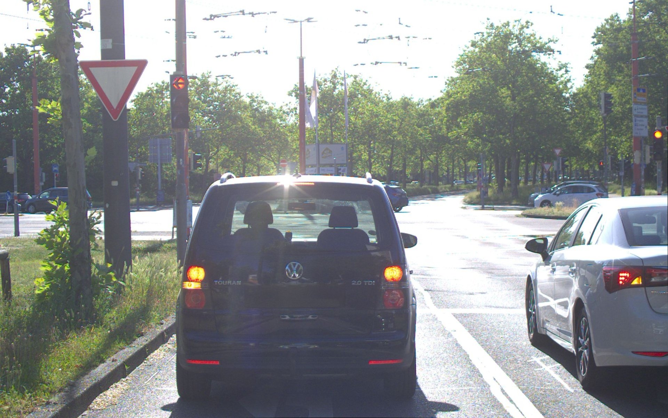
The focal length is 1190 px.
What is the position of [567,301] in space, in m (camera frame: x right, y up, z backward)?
(1.98, -0.80, -10.01)

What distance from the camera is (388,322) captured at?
26.1ft

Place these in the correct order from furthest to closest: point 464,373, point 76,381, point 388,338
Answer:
point 464,373 → point 76,381 → point 388,338

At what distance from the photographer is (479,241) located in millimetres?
35503

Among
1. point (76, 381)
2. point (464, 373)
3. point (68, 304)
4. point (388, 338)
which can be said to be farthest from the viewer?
point (68, 304)

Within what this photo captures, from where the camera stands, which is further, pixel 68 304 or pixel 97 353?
pixel 68 304

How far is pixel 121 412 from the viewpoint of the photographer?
818 centimetres

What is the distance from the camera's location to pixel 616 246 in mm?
8916

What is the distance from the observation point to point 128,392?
897 cm

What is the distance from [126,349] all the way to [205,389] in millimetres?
2271

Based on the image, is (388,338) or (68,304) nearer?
(388,338)

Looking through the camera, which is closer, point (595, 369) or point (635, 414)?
point (635, 414)

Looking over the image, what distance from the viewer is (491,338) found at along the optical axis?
40.5 feet

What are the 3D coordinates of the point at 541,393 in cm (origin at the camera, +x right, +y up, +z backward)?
(156, -140, -887)

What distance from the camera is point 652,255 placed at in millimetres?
8513

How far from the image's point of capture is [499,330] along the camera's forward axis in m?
13.0

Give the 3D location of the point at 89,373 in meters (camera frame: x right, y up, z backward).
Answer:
(-1.85, -1.28, -9.11)

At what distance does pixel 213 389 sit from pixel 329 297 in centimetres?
116

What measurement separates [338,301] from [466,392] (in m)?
1.62

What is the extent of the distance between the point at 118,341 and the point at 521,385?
3.56 m

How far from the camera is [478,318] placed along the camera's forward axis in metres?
14.2

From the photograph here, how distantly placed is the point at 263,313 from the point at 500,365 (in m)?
3.17

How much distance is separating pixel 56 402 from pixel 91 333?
11.1ft
